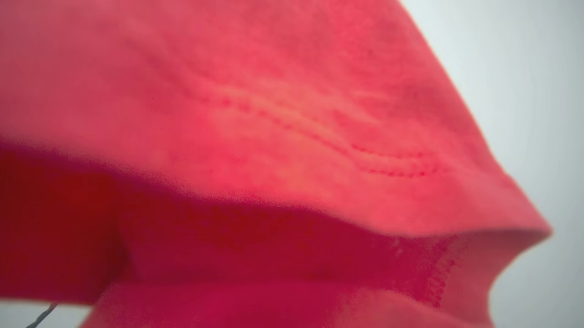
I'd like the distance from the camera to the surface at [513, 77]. About 380 millimetres.
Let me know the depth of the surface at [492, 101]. It's roughly 414 millimetres from the lens.
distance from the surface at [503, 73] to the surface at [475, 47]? That's roughly 72 millimetres.
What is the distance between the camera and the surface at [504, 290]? Somewhere near 463 millimetres.
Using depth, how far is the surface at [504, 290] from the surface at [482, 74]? 463 millimetres or so.
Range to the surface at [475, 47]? Around 409 millimetres.
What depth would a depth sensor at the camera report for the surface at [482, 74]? 414 millimetres.
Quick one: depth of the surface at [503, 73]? That's 389 millimetres.
